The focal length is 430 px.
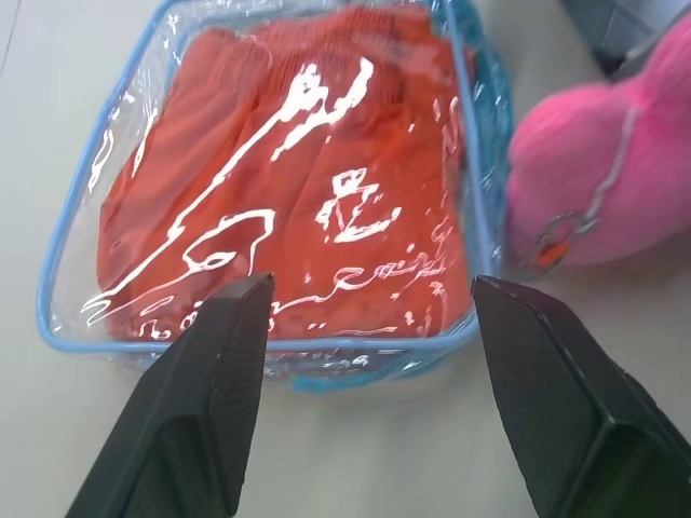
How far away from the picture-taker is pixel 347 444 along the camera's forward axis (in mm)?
181

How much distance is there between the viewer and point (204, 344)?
68 millimetres

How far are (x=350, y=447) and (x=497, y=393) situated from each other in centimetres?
11.1

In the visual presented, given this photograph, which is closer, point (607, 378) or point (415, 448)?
point (607, 378)

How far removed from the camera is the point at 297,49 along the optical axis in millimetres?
216

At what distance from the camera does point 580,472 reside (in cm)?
6.2

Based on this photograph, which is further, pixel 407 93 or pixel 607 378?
pixel 407 93

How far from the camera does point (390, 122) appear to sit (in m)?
0.20

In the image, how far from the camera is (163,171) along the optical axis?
205mm

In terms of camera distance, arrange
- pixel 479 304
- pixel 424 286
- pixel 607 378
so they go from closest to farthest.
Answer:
pixel 607 378 < pixel 479 304 < pixel 424 286

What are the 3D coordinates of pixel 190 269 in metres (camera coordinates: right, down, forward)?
(-0.067, 0.004, 0.185)

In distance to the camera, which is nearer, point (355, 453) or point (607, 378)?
point (607, 378)

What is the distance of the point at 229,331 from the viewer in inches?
2.79

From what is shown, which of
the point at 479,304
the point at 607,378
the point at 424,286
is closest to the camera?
the point at 607,378

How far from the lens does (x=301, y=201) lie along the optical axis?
189 mm

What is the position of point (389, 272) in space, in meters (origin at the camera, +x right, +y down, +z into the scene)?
(0.017, 0.005, 0.166)

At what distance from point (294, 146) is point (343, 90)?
0.04 meters

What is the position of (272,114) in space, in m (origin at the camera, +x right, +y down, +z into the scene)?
(-0.035, -0.071, 0.207)

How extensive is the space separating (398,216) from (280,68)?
0.10 meters

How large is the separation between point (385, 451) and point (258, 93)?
0.18 m

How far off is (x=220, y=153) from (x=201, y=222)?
0.121ft

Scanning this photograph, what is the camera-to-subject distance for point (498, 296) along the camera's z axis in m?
0.09
